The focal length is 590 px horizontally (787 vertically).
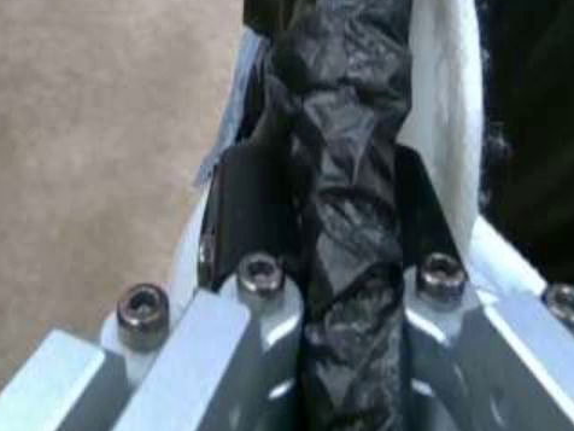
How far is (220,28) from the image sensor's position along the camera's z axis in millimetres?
632

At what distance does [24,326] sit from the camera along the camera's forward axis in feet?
1.461

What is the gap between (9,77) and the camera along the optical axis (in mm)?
523

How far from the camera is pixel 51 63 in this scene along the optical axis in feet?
1.782

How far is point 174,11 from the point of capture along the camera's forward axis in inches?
24.45

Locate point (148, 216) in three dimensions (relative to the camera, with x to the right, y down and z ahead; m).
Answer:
(-0.121, 0.000, 0.516)

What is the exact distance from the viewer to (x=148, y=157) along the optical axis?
539 millimetres

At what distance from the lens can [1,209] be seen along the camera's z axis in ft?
1.553

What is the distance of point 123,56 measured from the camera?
57.5 cm

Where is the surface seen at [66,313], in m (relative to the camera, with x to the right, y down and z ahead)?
(-0.172, 0.057, 0.460)

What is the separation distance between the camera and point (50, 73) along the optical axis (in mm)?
539
